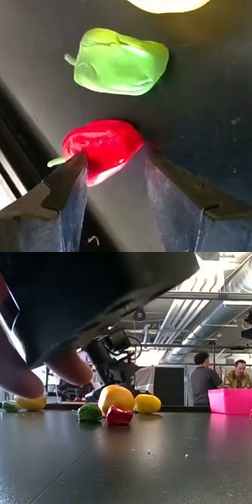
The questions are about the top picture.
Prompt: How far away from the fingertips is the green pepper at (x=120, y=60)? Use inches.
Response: Approximately 1.9 in

